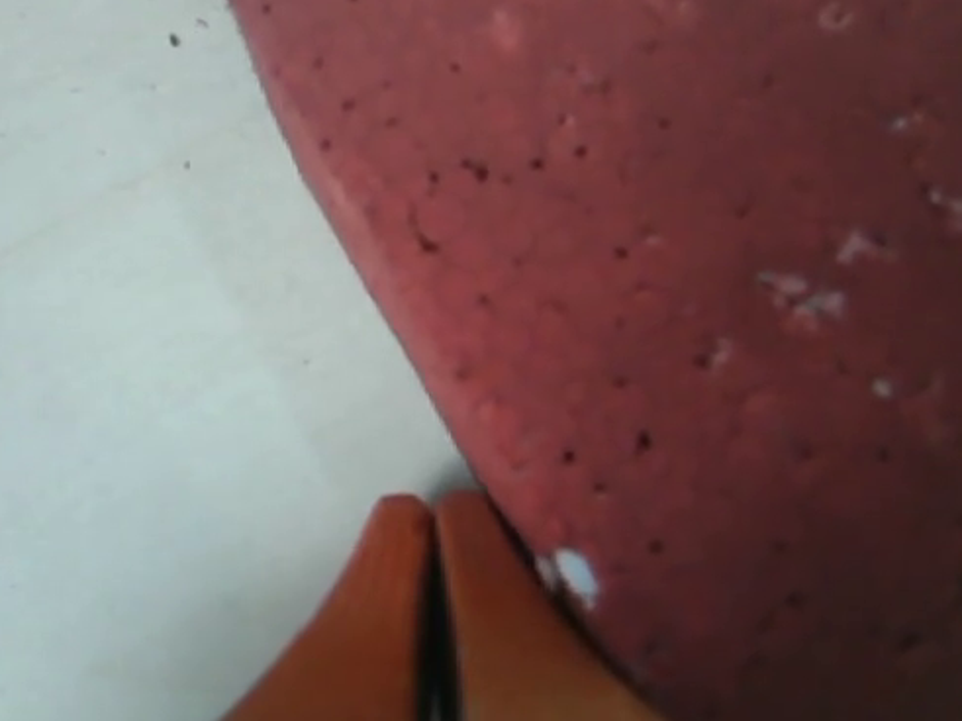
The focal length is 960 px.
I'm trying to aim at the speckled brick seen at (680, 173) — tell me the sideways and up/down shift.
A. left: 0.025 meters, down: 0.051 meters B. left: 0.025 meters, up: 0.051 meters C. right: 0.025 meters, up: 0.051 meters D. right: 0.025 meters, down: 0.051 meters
C
